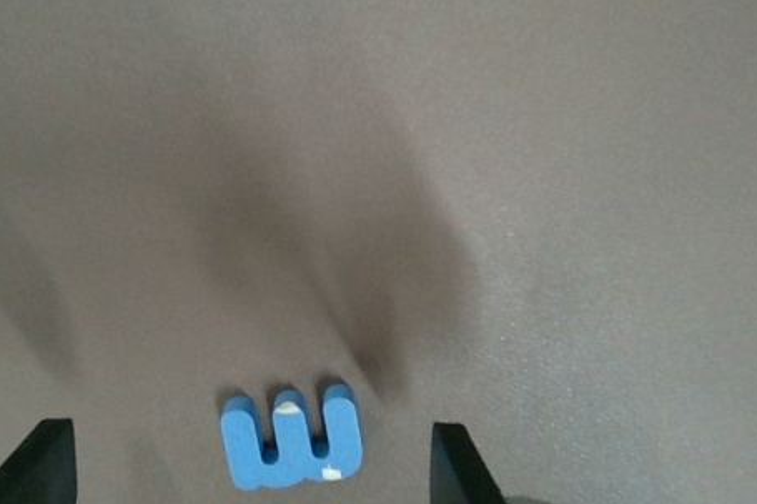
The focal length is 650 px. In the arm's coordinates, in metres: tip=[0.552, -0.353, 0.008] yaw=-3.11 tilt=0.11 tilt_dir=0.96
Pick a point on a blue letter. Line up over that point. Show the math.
Blue letter: pixel (291, 439)
Where the gripper would land: (256, 443)
Offset right in the image ≈ 0.010 m
Offset up in the image ≈ 0.002 m
Image right, in the arm's axes = (cos(yaw), sin(yaw)) = (cos(-3.11), sin(-3.11)) = (-1.000, -0.032)
Image up, in the arm's axes = (-sin(yaw), cos(yaw)) = (0.032, -1.000)
Move = offset right * image right + offset up * image up = 0.010 * (-1.000, -0.032) + 0.002 * (0.032, -1.000) = (-0.010, -0.002) m
New position = tip + move = (0.552, -0.353) + (-0.010, -0.002) = (0.542, -0.355) m
Distance to move = sqrt((-0.010)^2 + (-0.002)^2) = 0.010 m
Already lined up (within 0.02 m)? 0.010 < 0.02, so yes
